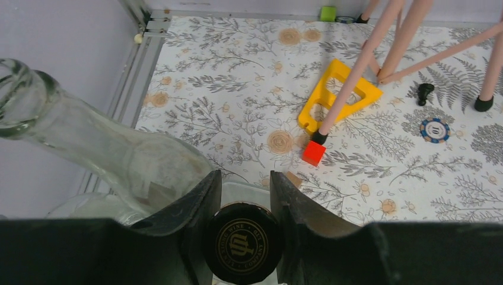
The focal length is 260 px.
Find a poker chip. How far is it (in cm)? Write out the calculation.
Pixel: (435, 130)
Edges: (420, 130), (450, 130)
Size in the image = 450 − 420 = 30 px
Actual size ≈ 4.1 cm
Depth = focal length × actual size / size in the image = 260 × 4.1 / 30 = 35.5 cm
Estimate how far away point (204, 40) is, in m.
0.477
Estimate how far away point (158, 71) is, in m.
0.465
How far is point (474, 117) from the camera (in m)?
0.374
